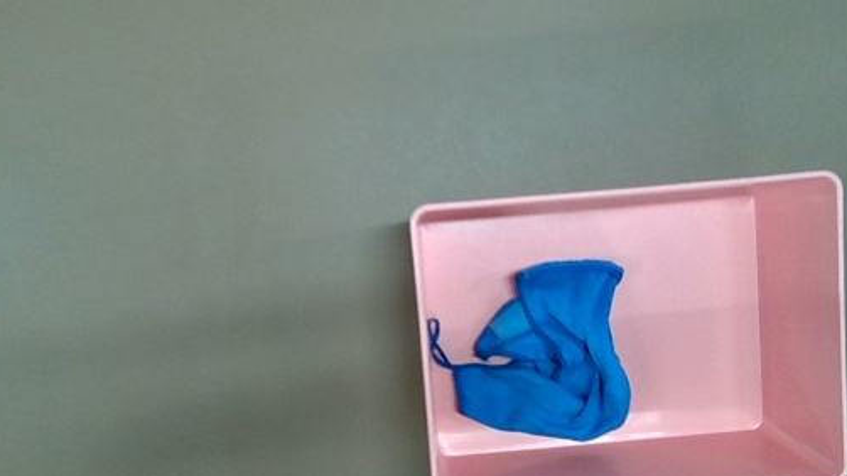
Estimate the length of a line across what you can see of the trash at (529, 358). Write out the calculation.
Actual size: about 14.7 cm
Opposite edges: (524, 269), (534, 434)
Size in the image = sqrt((534 - 524)^2 + (434 - 269)^2) = 165 px
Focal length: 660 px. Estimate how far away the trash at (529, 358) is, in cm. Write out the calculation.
Distance = focal length * actual size / size in the image = 660 * 14.7 / 165 = 58.8 cm
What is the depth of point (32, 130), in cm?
57.7
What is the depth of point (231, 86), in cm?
57.3
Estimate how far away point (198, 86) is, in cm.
57.3
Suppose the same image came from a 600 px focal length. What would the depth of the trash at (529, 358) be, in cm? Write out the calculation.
Distance = focal length * actual size / size in the image = 600 * 14.7 / 165 = 53.5 cm
